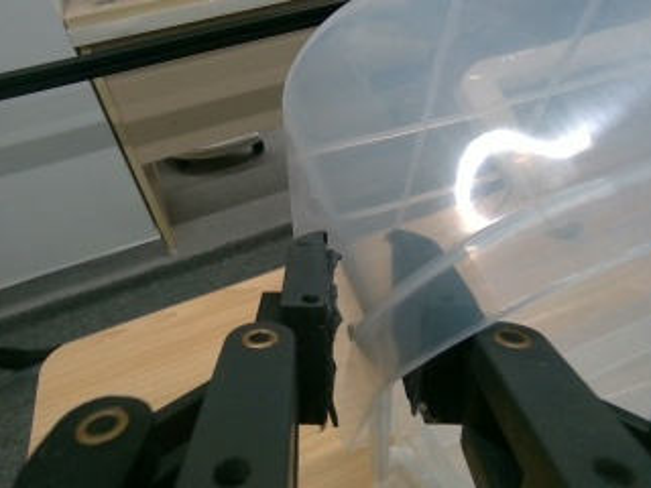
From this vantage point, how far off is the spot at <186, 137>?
1327 millimetres from the camera.

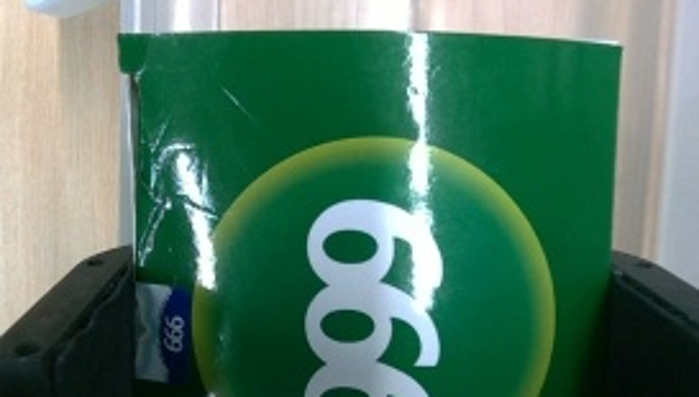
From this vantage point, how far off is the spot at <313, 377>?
78 millimetres from the camera.

